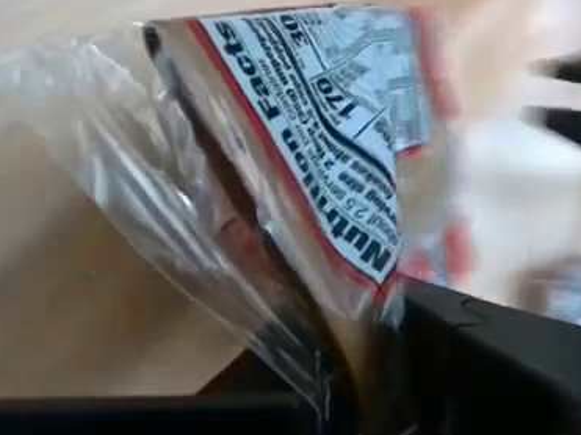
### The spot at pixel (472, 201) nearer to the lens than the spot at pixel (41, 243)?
no

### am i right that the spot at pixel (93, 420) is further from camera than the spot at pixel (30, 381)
no

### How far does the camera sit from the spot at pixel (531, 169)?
Around 32.0 cm.

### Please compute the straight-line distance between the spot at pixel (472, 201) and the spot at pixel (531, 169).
Roughly 9.9 cm.

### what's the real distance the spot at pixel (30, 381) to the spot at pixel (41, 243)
Close to 2.4 cm.

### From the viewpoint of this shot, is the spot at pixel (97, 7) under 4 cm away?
no

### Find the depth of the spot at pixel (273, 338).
Roughly 7.3 cm.

